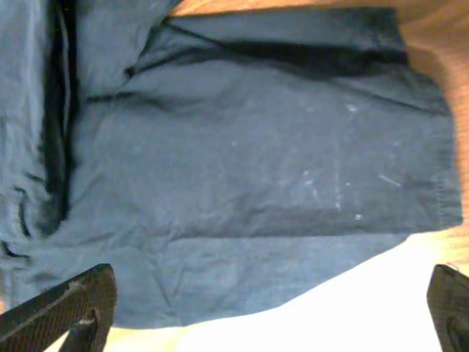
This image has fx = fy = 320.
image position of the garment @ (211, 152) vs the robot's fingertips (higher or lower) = higher
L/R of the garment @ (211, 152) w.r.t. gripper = left
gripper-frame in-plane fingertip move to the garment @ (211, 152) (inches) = 2 to the left and 1 down
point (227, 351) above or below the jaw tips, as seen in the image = below
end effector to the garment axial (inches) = 7
